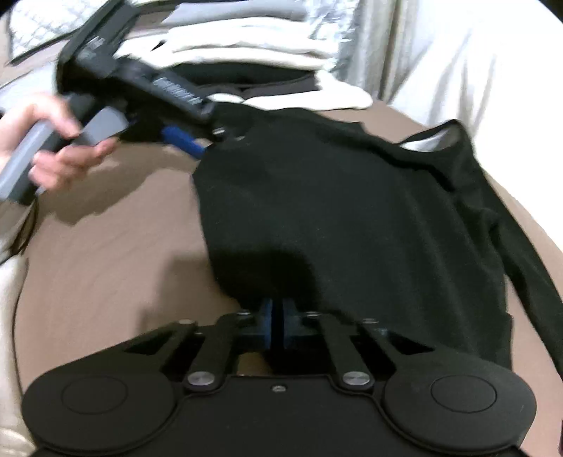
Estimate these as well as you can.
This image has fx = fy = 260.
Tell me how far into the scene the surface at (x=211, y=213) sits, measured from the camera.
21.4 centimeters
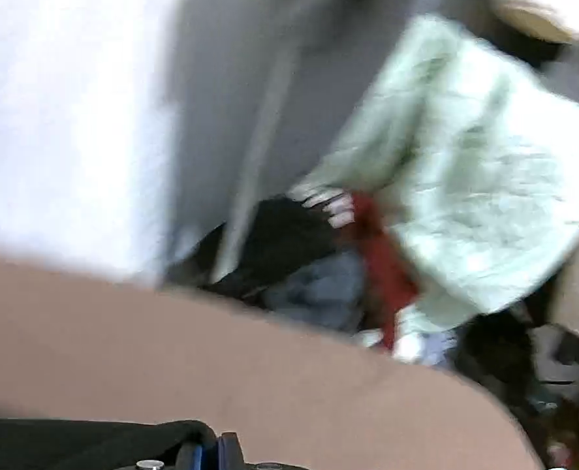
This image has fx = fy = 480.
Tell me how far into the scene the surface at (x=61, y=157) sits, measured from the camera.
53.0 centimeters
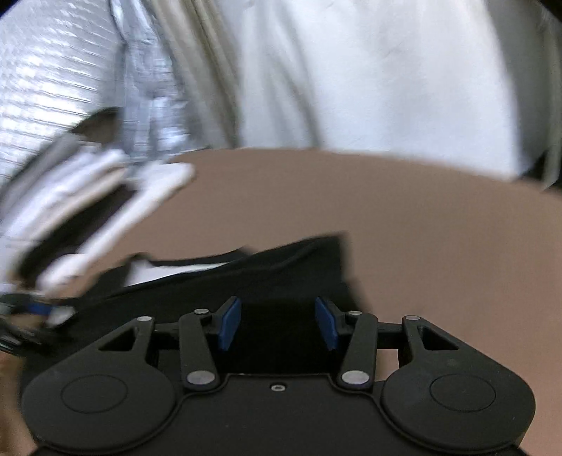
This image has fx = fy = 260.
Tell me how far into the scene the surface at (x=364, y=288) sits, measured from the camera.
21.3 centimeters
